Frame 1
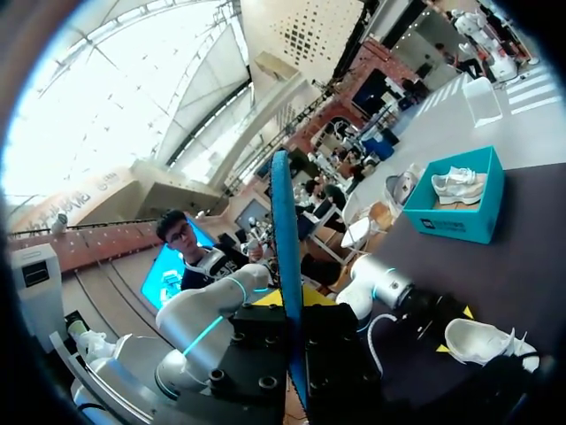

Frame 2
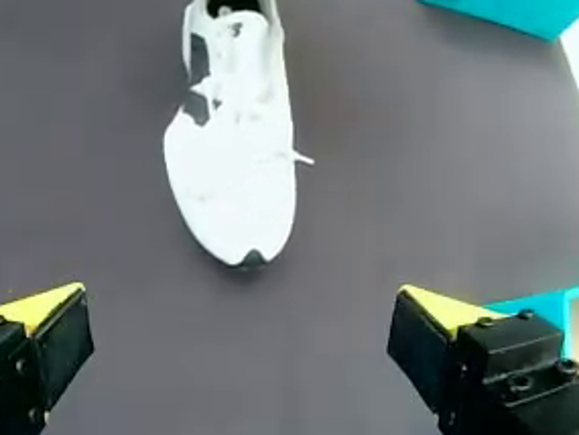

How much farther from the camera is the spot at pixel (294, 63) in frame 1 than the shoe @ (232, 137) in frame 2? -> 18.5 feet.
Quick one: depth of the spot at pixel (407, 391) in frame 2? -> 1.3 feet.
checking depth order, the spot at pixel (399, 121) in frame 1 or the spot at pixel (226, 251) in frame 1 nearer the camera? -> The spot at pixel (226, 251) in frame 1.
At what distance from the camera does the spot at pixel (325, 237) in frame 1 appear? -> 12.8 feet.
